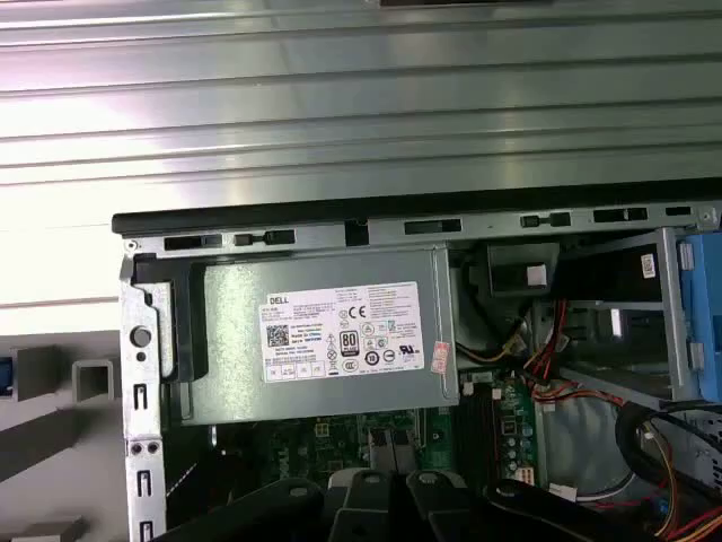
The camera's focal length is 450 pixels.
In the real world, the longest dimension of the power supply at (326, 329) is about 118 mm.
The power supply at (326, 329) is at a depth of 216 mm.
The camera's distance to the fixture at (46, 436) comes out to 326 mm.
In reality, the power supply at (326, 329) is 78 mm wide.
